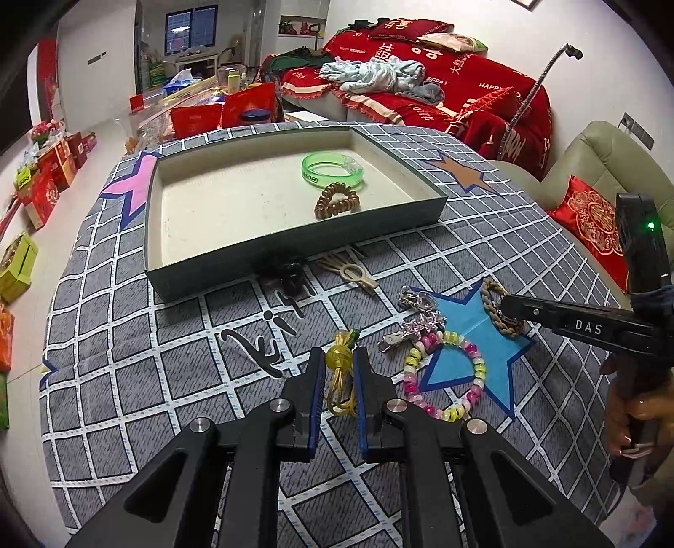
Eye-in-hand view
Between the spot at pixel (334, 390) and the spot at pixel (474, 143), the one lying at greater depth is the spot at pixel (474, 143).
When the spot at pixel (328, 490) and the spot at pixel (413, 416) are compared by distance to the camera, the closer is the spot at pixel (413, 416).
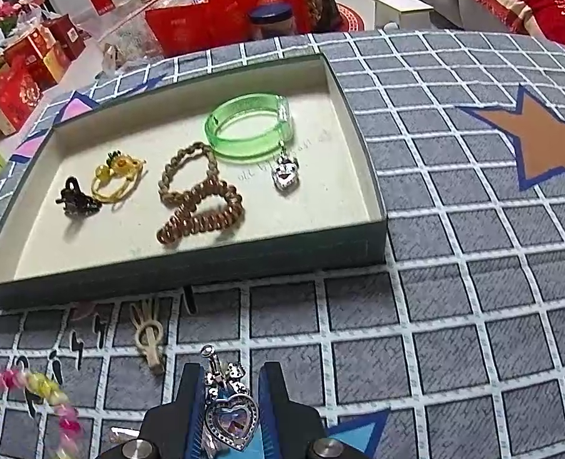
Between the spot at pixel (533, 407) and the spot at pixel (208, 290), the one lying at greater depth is the spot at pixel (208, 290).
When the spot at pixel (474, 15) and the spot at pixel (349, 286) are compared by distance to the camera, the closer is the spot at pixel (349, 286).
